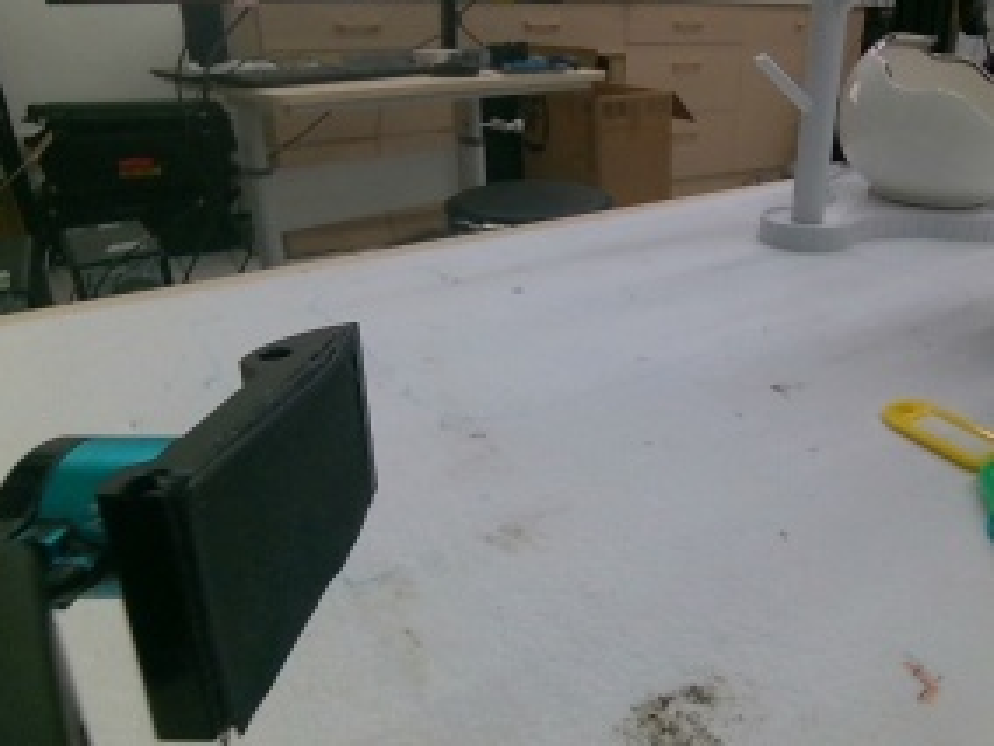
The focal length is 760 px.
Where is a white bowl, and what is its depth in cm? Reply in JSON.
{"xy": [932, 120], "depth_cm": 47.0}
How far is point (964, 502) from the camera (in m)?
0.231
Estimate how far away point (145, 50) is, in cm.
240.0
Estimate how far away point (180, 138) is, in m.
1.941
